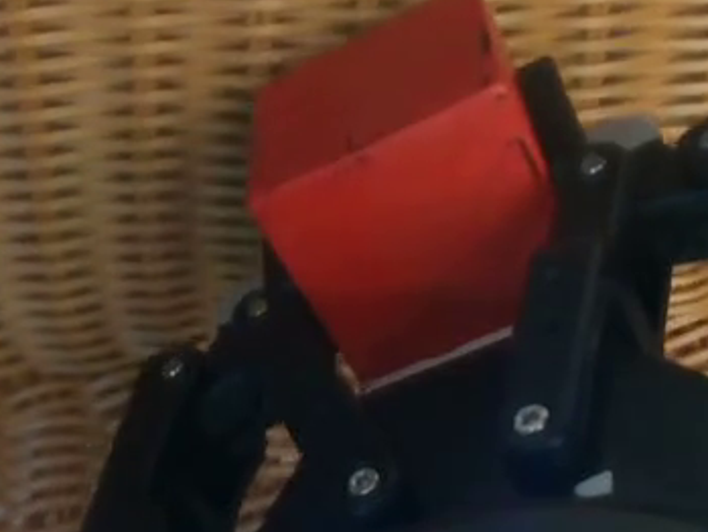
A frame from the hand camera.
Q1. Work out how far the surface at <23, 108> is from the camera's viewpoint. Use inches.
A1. The surface at <23, 108> sits about 10.5 inches away.

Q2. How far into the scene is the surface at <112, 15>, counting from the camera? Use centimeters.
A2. The camera is 26.1 centimeters from the surface at <112, 15>.

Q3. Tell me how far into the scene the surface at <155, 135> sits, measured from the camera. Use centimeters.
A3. 27.7 centimeters, roughly.

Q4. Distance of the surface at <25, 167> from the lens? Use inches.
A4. About 10.8 inches.

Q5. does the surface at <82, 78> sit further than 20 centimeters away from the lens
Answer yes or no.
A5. yes

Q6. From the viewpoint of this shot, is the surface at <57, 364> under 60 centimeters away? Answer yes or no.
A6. yes

